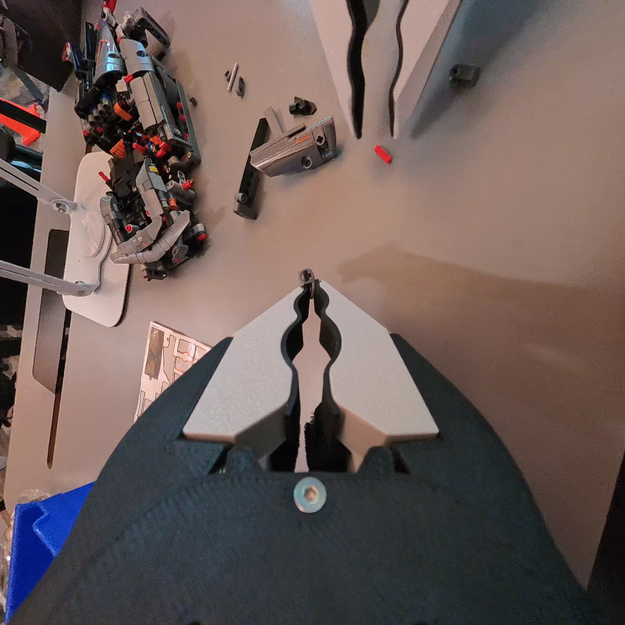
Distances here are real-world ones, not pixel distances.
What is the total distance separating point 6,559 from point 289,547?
0.572m

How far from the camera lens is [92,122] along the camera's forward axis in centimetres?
25.8

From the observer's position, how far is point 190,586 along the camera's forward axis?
0.039 meters

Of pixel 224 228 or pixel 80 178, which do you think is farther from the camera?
pixel 80 178

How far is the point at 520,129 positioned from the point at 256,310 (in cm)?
21.4

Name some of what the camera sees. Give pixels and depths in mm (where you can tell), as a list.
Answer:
- black beam (248, 182): 230 mm
- table (473, 338): 157 mm
- lego model (142, 142)

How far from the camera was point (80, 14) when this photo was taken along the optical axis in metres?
0.400

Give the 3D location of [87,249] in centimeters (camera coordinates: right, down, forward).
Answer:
(-30.1, -8.4, 35.1)

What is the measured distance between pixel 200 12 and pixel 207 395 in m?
0.407

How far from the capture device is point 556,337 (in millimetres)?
140

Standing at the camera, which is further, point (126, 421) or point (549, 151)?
point (126, 421)

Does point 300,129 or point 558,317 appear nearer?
point 558,317

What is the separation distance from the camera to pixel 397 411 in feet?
0.225

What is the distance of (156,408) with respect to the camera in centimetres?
6.9

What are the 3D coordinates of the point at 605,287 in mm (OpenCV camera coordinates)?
(147, -13, 131)

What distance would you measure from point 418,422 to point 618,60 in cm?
20.9

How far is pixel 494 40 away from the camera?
15.5 centimetres

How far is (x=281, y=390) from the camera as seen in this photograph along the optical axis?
0.244 ft
